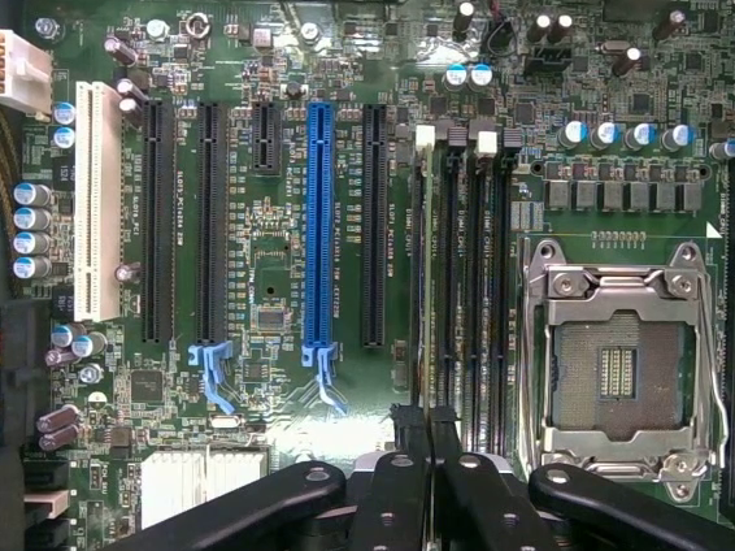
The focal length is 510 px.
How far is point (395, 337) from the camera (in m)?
0.199
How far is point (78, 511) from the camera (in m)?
0.196
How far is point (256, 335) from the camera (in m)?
0.197
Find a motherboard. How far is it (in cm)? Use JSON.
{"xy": [320, 217], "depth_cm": 19.1}
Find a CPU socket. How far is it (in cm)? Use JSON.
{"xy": [620, 400], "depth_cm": 19.8}
